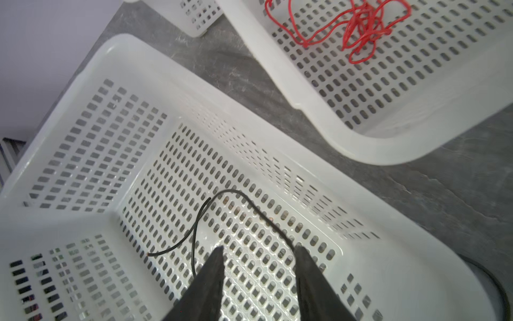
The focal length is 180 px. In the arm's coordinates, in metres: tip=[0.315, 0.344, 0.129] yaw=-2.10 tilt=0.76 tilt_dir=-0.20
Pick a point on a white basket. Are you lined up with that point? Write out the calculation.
White basket: at (145, 139)
Where the gripper would land, going straight down: (286, 228)
Offset right in the image ≈ -0.193 m
Offset up in the image ≈ 0.107 m
Image right, in the arm's axes = (cos(yaw), sin(yaw)) = (cos(-2.10), sin(-2.10)) = (-0.505, -0.863)
Image up, in the arm's axes = (-sin(yaw), cos(yaw)) = (0.863, -0.505)
Move = offset right × image right + offset up × image up = -0.193 × (-0.505, -0.863) + 0.107 × (0.863, -0.505) = (0.190, 0.113) m
New position = tip + move = (0.315, 0.344) + (0.190, 0.113) = (0.505, 0.457) m
Length of the move = √(0.190² + 0.113²) = 0.221 m
Lined up (within 0.02 m)? 0.221 ≥ 0.02, so no
